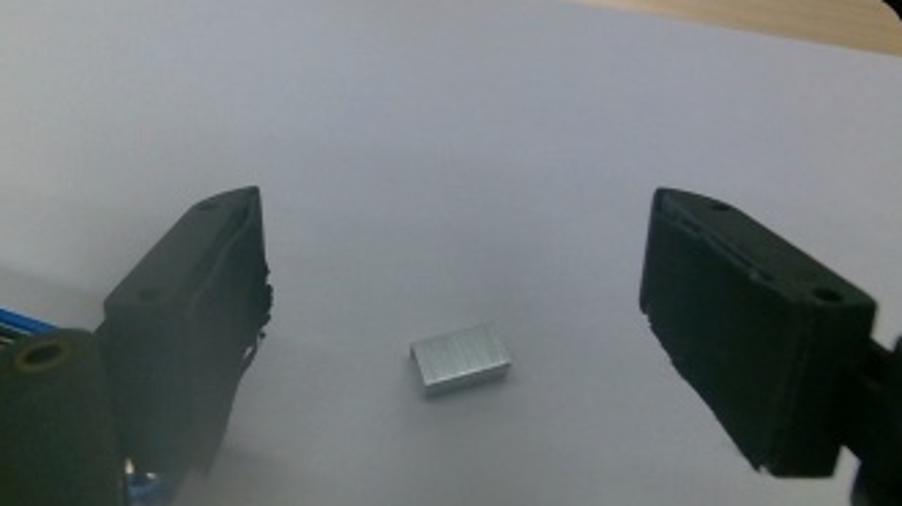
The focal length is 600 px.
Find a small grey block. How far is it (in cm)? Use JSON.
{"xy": [463, 359], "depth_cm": 15.6}
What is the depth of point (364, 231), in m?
0.189
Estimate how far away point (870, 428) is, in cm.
6.3
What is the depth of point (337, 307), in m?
0.171
